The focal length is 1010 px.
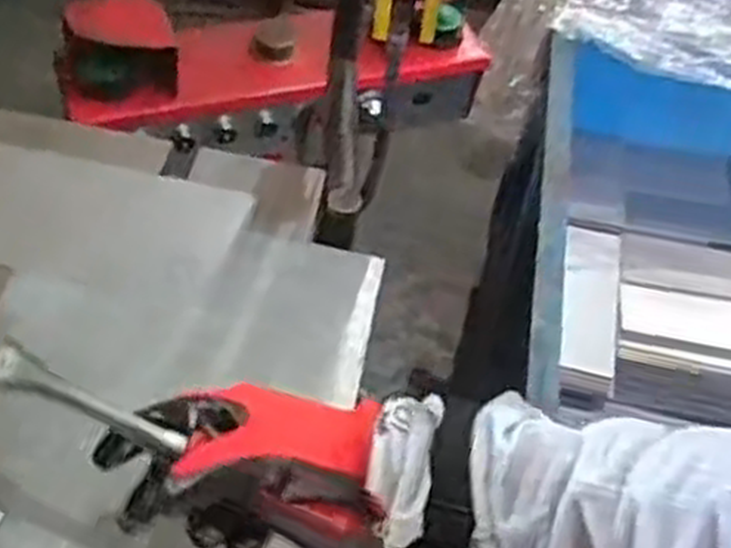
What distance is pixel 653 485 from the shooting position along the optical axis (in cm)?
45.3

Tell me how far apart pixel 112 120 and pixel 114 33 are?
116mm

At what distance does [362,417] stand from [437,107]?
98.2 cm

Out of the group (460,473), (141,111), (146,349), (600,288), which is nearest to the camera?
(460,473)

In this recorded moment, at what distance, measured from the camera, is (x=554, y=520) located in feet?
1.517

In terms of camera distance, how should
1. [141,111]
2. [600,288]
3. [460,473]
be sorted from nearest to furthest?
[460,473], [141,111], [600,288]

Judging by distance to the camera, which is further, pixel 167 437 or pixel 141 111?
pixel 141 111

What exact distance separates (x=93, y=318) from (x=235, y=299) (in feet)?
0.337

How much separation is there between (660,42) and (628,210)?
0.286 meters

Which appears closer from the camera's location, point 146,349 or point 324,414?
point 324,414

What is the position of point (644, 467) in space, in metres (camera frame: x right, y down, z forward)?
(0.118, 0.081, 0.459)

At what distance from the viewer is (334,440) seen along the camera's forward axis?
1.661 ft

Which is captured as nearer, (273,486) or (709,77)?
(273,486)

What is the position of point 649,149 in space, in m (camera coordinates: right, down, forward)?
(0.491, -0.221, 1.821)

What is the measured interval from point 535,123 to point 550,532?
1.290 metres

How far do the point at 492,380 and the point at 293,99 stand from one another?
1056mm

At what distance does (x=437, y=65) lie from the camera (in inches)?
53.13

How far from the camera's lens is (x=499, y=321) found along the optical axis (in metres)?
2.137

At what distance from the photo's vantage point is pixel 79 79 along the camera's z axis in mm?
1218

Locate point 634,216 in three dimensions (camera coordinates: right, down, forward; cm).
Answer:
(44.8, -10.1, 176.5)

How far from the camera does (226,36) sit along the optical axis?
1310mm

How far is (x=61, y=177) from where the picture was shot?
78.0 cm

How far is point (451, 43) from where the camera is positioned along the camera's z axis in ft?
4.560
